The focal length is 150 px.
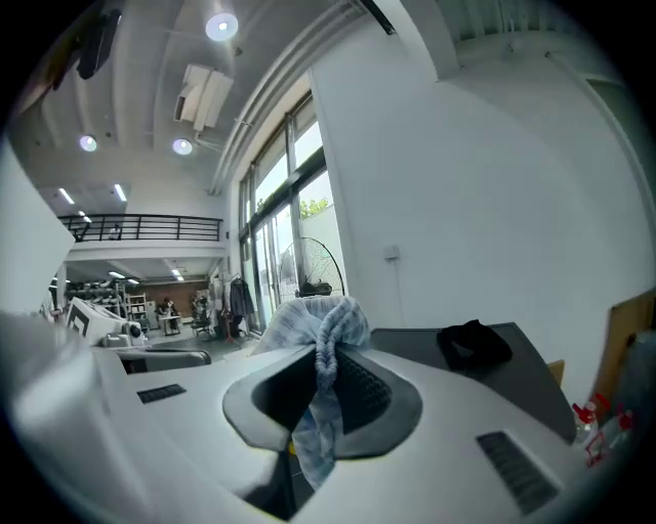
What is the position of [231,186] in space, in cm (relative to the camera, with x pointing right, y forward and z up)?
(-294.5, 395.5, 243.7)

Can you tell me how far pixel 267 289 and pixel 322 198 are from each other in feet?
6.56

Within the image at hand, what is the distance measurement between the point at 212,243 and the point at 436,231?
17.587 feet

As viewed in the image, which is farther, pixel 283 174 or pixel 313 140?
pixel 283 174

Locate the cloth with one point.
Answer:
(314, 321)

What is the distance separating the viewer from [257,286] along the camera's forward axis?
3107 millimetres

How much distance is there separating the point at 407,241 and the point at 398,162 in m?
0.54

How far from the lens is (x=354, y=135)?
1074 millimetres

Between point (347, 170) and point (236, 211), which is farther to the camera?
point (236, 211)

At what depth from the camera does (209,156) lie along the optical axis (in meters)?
3.60

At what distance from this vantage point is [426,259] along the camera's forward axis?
0.81m

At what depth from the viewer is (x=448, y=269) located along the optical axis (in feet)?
2.39

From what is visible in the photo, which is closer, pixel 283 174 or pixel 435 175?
pixel 435 175

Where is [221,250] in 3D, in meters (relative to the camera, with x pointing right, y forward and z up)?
(-3.363, 4.340, 0.524)

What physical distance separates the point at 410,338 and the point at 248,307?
3210 millimetres

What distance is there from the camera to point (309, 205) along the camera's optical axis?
2.03m

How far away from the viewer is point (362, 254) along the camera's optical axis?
110.5 cm

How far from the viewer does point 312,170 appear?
186.6cm
